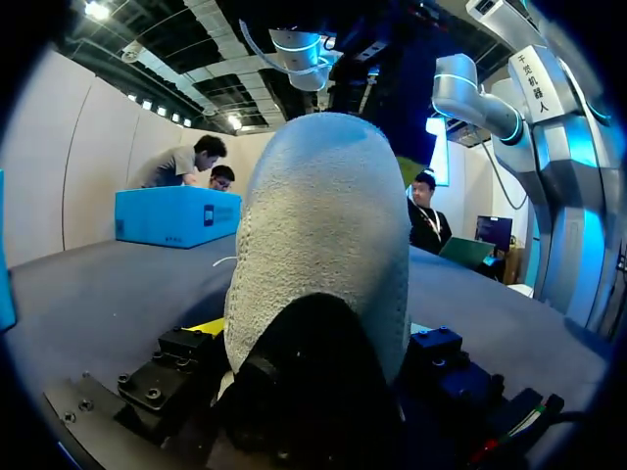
Which is more close to camera, the spot at (237, 109) or the spot at (254, 79)? Tell me briefly. It looks like the spot at (254, 79) is nearer.
Depth reading at the spot at (217, 117)? Answer in feet. Tell me briefly. Its depth is about 14 ft.
Distance of the spot at (254, 79) relative to the spot at (481, 291)? Answer in feet. Tell me briefly. Approximately 16 ft.
Which one is more in the foreground, the spot at (268, 115) or the spot at (471, 172)? Tell me briefly. The spot at (471, 172), it seems.
Which of the spot at (180, 191) and the spot at (481, 291) is at the greater distance from the camera? Tell me briefly. Looks like the spot at (180, 191).
